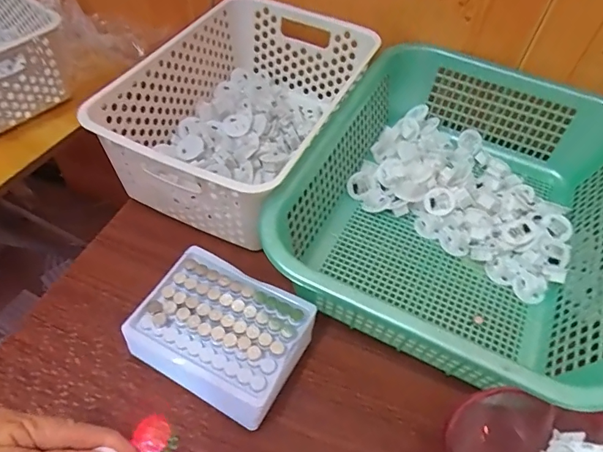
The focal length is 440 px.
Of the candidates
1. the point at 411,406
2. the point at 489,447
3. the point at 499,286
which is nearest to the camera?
the point at 489,447

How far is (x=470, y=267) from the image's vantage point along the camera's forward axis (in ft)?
1.526

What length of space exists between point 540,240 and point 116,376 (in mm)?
435

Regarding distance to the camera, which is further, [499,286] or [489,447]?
[499,286]

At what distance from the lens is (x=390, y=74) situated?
0.551 m

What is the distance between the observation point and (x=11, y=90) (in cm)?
61.2

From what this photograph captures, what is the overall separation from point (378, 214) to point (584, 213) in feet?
0.729

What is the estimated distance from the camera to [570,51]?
51.9 cm

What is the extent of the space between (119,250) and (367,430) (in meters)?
0.301

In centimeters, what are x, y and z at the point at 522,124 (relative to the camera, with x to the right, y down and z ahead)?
(28.1, -12.9, 57.0)

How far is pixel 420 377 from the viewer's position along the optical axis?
391 mm

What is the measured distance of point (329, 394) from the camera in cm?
38.0

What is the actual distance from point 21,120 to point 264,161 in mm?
385

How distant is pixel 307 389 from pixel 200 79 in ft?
1.338

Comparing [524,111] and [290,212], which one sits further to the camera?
[524,111]

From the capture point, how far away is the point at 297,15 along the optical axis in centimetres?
57.6

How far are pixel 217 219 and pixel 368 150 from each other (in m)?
0.220

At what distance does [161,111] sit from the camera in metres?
0.525

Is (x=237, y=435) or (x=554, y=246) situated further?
(x=554, y=246)

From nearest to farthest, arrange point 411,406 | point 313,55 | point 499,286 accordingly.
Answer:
point 411,406 < point 499,286 < point 313,55

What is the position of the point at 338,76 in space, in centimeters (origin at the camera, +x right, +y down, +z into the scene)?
(4.9, -20.1, 60.5)

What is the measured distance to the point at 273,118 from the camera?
0.589 metres

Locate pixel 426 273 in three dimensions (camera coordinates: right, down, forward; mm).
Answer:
(130, 50, 460)
